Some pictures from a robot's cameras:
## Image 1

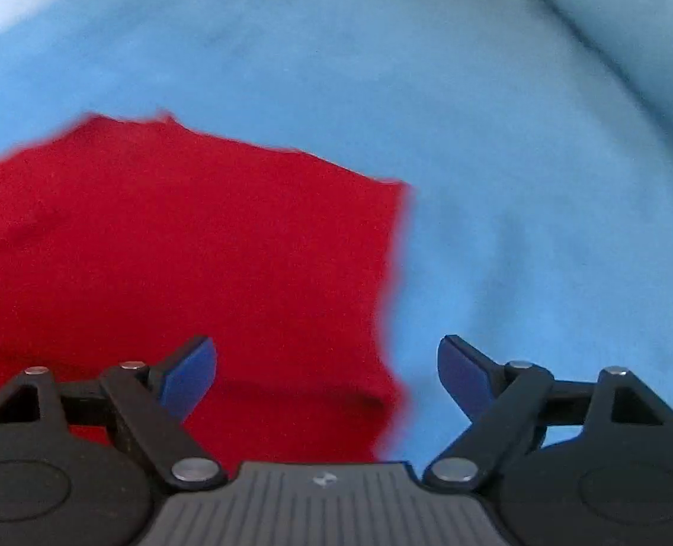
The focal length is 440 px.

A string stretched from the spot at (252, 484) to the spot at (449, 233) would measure 21.2 centimetres.
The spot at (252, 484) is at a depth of 5.7 centimetres.
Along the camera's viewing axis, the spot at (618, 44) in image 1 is 42.5 centimetres out.
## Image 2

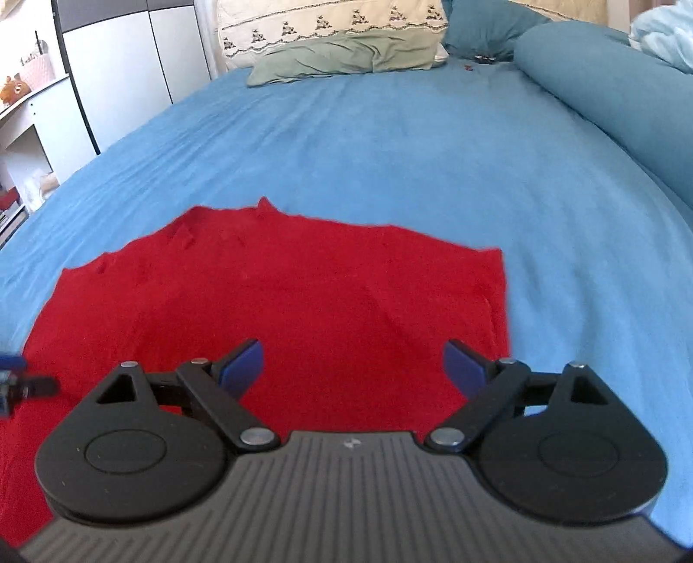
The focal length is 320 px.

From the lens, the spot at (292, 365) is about 15.8 centimetres away.
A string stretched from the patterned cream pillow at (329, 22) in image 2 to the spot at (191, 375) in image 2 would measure 141.2 centimetres.
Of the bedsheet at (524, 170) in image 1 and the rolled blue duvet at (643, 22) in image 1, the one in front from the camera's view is the bedsheet.
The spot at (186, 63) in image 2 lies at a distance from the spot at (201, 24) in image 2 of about 27.5 centimetres.
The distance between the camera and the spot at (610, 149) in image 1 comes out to 31.8 centimetres.
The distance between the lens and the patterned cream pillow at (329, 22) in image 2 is 101.8 centimetres.
